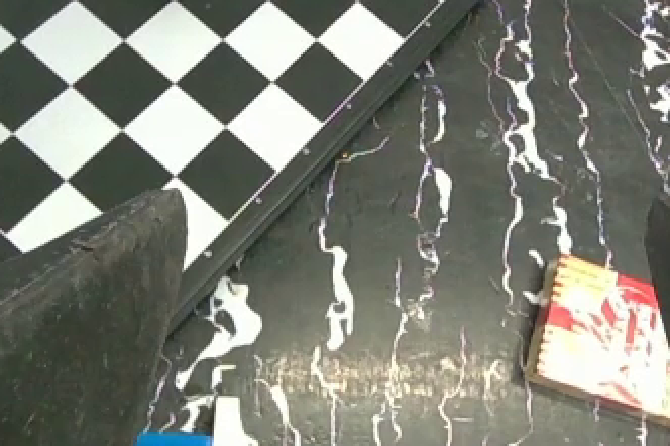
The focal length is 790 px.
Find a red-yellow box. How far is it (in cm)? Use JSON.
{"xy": [606, 342], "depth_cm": 40.5}
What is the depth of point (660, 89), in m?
0.50
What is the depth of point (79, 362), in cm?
10.5
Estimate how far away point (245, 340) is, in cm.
38.6
